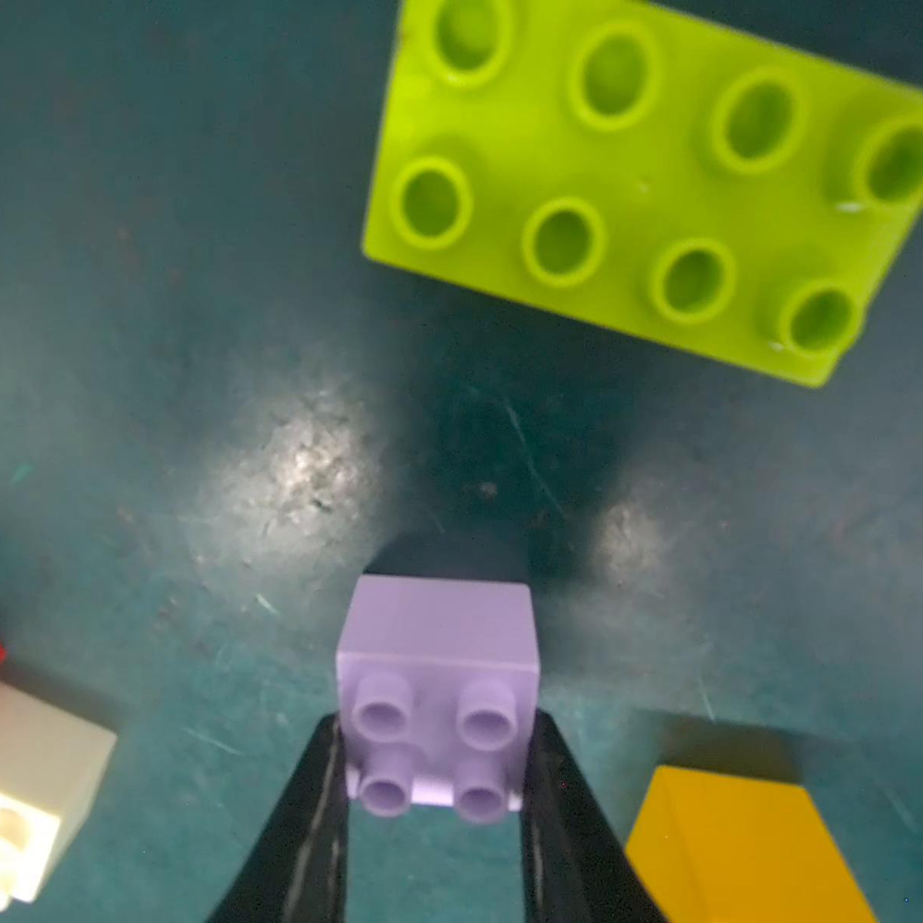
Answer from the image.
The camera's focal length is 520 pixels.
From the image, the width of the lilac brick at x=438, y=645 is estimated at 1.2 inches.
The camera is separated from the lilac brick at x=438, y=645 by 3.3 inches.
The camera's distance to the lime brick at x=634, y=168 comes out to 2.5 inches.
